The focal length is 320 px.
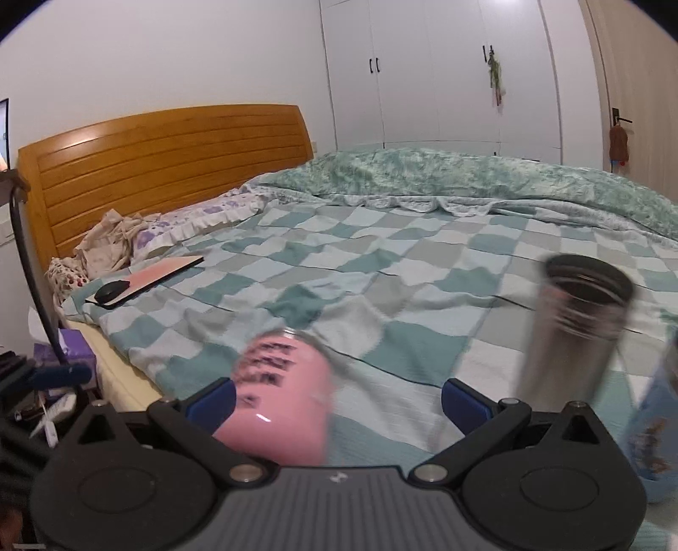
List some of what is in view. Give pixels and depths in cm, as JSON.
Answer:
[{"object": "cup", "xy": [280, 407], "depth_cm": 17.9}]

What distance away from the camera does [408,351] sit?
323mm

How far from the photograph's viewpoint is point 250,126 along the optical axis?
1558 mm

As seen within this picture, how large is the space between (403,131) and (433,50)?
0.677 metres

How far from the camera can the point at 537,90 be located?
1.327m

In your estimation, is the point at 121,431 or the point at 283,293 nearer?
the point at 121,431

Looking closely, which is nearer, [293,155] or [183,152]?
[183,152]

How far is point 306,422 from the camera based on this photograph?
182 mm

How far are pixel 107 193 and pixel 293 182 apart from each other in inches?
32.20

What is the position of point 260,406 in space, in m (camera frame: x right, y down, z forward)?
(-0.047, 0.059, 0.176)

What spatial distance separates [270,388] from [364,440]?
92mm

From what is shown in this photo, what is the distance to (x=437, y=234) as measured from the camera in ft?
2.263

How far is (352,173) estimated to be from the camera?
1.172 meters

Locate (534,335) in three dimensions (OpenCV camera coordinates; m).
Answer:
(0.111, 0.017, 0.156)

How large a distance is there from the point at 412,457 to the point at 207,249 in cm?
77.1

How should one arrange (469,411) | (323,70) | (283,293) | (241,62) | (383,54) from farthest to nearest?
1. (323,70)
2. (383,54)
3. (241,62)
4. (283,293)
5. (469,411)

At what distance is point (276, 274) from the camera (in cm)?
58.3

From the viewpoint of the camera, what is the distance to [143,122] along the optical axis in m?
1.055
